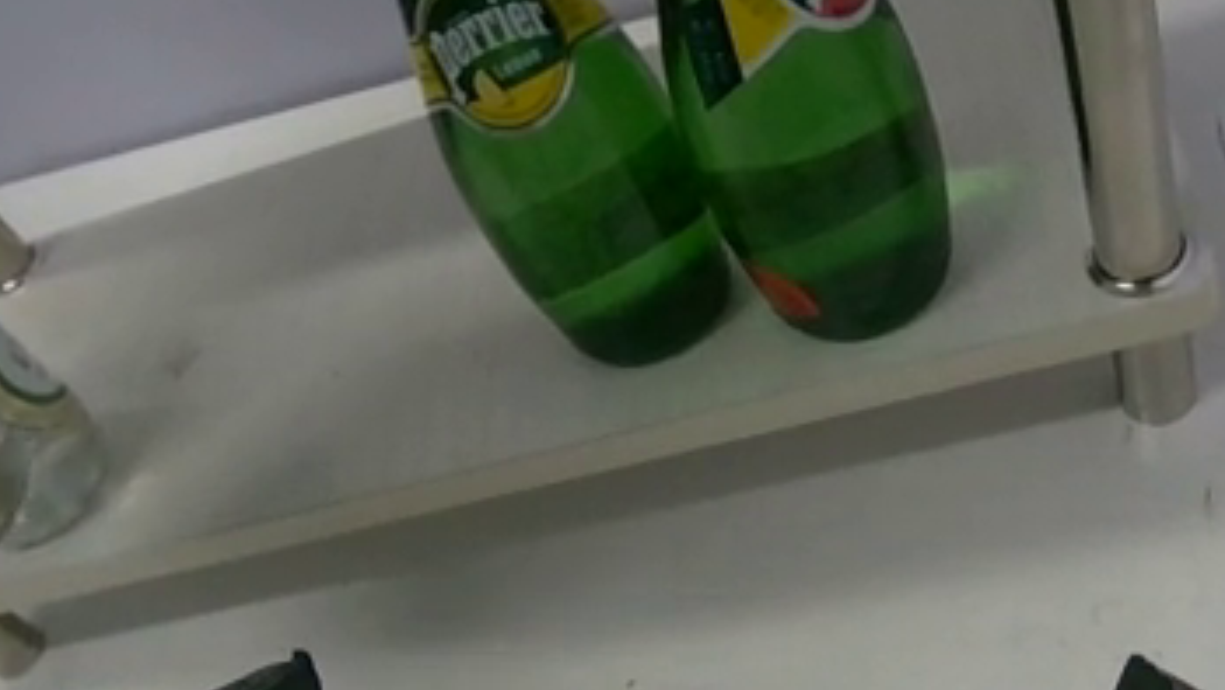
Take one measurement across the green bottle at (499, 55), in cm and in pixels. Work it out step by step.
True size: about 5.3 cm
Endpoints: (426, 92), (601, 4)
Size in the image = sqrt((601 - 426)^2 + (92 - 4)^2) = 196 px
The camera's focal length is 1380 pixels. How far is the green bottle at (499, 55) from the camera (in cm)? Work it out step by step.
Depth = focal length * true size / size in the image = 1380 * 5.3 / 196 = 37.3 cm
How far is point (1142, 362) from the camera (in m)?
0.43
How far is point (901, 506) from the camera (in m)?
0.46
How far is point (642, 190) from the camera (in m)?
0.39
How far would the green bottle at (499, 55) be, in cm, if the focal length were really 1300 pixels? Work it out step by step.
Depth = focal length * true size / size in the image = 1300 * 5.3 / 196 = 35.2 cm
